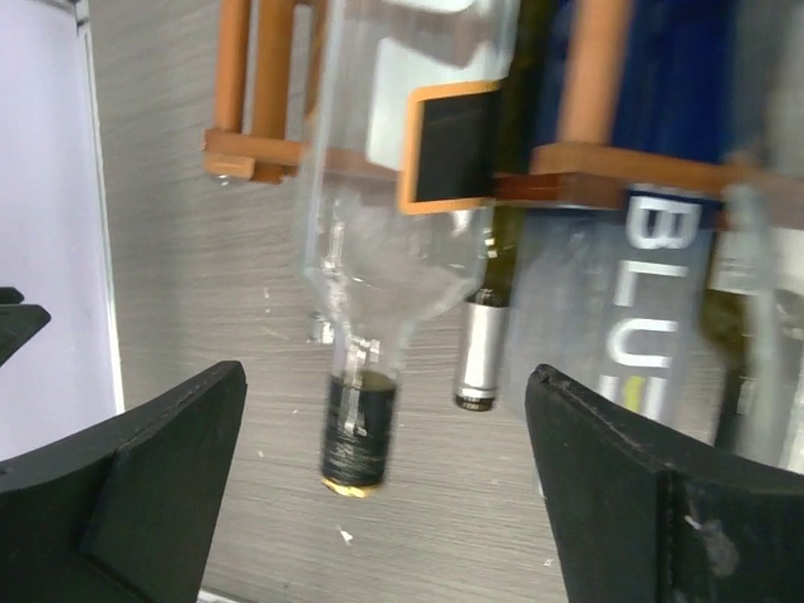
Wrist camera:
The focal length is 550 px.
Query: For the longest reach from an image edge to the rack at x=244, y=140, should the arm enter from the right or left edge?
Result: right
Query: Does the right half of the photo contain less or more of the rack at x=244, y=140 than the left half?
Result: less
